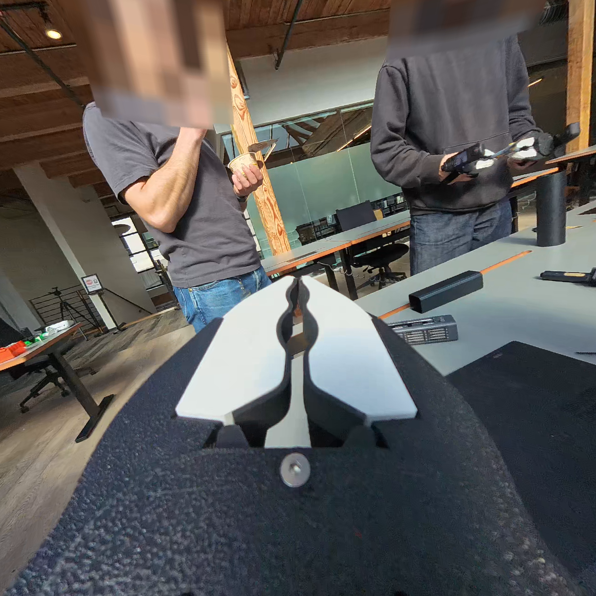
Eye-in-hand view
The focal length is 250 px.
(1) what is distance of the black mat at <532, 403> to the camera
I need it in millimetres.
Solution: 296mm
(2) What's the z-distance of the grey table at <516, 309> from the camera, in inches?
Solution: 19.8in
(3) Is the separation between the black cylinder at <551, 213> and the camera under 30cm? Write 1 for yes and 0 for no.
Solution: 0
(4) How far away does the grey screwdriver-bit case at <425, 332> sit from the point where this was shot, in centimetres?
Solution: 47.4cm
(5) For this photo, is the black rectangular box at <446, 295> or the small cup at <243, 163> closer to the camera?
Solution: The black rectangular box
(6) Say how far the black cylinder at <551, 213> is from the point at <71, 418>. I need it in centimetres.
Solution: 339.3cm
